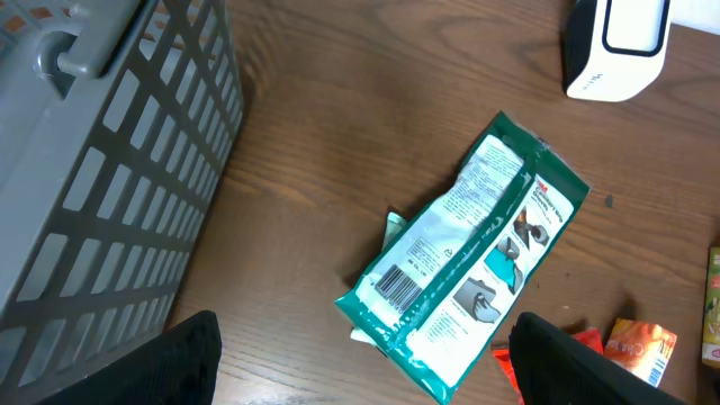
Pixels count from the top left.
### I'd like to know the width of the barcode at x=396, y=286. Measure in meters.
0.04 meters

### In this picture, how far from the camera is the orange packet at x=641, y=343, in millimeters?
350 millimeters

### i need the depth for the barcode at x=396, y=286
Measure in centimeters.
34 centimeters

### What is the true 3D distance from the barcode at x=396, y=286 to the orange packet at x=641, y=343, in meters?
0.25 meters

